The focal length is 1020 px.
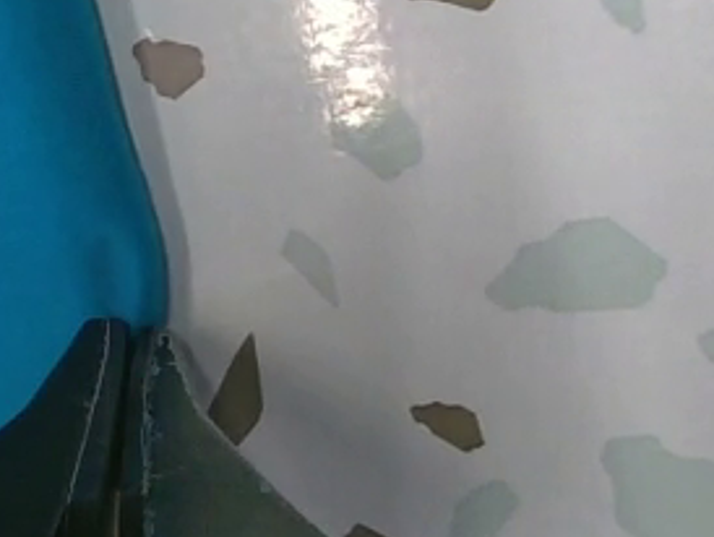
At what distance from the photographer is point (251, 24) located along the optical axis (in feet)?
0.47

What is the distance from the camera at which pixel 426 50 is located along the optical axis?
0.14m

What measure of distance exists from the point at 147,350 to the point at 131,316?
22 millimetres

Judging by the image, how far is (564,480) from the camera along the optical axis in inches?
5.85

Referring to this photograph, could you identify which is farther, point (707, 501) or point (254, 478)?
point (707, 501)

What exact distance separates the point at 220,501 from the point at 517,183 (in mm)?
71

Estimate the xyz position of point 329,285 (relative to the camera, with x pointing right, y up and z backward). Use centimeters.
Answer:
(-0.4, -0.2, -14.8)

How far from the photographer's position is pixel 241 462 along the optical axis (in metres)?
0.10

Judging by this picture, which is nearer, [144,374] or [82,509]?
[82,509]

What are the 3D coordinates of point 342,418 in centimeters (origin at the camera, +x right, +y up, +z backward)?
(-0.3, -2.2, -15.2)

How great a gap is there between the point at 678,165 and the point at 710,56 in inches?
0.56

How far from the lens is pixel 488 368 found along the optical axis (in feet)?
0.48

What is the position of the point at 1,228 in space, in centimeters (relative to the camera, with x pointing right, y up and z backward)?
(-5.5, 0.6, -15.0)

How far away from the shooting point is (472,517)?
15.2cm

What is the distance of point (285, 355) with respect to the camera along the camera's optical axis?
0.15m

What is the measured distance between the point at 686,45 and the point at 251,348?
0.236ft

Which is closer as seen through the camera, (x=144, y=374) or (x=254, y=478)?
(x=254, y=478)

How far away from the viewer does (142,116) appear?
0.15 meters

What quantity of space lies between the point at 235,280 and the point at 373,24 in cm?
4.2

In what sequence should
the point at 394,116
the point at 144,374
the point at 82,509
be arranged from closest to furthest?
the point at 82,509
the point at 144,374
the point at 394,116

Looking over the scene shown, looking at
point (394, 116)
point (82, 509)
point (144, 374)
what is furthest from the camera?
point (394, 116)

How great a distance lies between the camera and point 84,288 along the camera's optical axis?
151 mm
